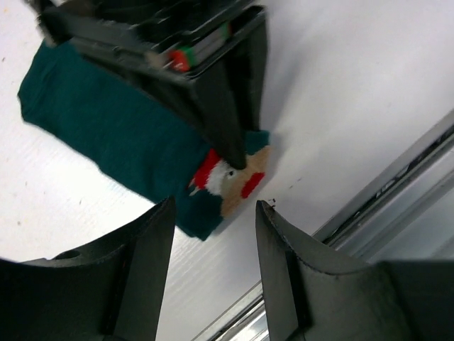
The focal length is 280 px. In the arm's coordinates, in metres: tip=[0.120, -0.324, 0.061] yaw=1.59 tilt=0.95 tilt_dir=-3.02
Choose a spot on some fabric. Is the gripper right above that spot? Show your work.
Fabric: pixel (137, 142)
Where the gripper would land: (223, 202)
Error right in the picture: about -0.065 m
Error up in the picture: about 0.042 m
Picture right, in the arm's axes = (cos(yaw), sin(yaw)) = (cos(1.59), sin(1.59)) = (-0.019, 1.000)
Picture up, in the arm's axes = (-sin(yaw), cos(yaw)) = (-1.000, -0.019)
Move = error right * picture right + error up * picture up = -0.065 * (-0.019, 1.000) + 0.042 * (-1.000, -0.019) = (-0.041, -0.066) m
New position = tip + move = (0.120, -0.324) + (-0.041, -0.066) = (0.079, -0.390) m
Distance to move = sqrt((-0.041)^2 + (-0.066)^2) = 0.078 m
Lined up (within 0.02 m)? 0.078 >= 0.02, so no
